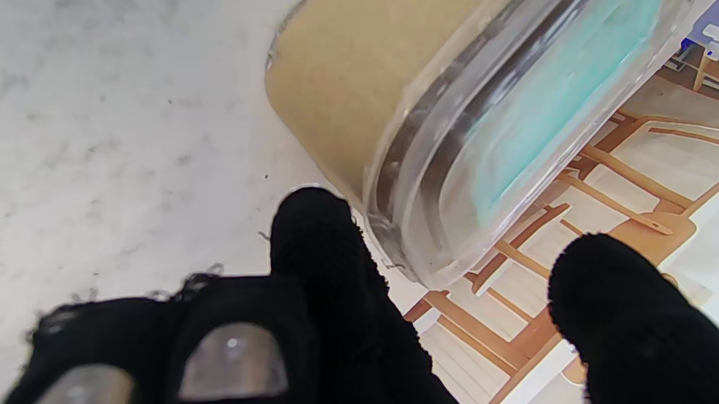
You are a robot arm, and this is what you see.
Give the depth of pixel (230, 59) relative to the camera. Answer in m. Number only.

0.130

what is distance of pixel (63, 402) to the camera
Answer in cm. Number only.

6.8

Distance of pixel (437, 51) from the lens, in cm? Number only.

10.4

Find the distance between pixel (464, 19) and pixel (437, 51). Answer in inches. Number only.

0.4

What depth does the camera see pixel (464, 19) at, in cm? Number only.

10.3

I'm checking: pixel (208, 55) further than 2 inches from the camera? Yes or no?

Yes

